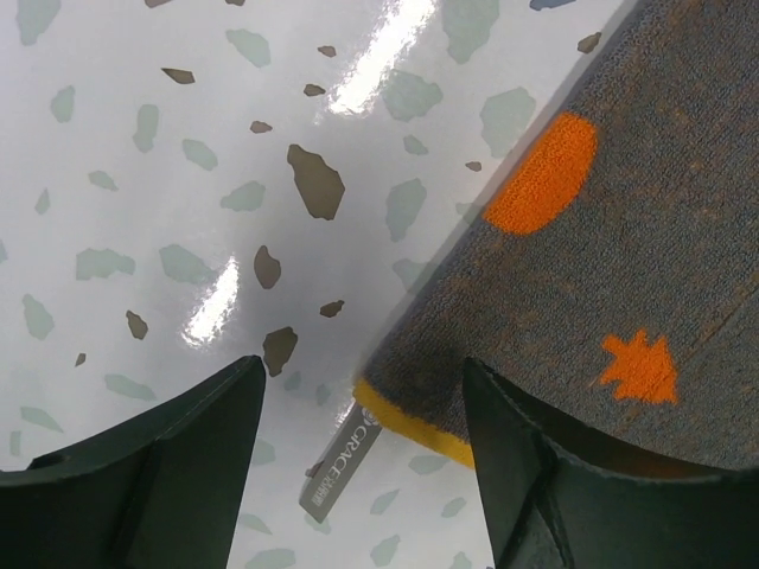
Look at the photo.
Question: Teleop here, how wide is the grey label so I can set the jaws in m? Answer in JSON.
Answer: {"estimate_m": 0.014}

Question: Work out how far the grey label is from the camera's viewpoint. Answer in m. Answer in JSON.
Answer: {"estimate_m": 0.177}

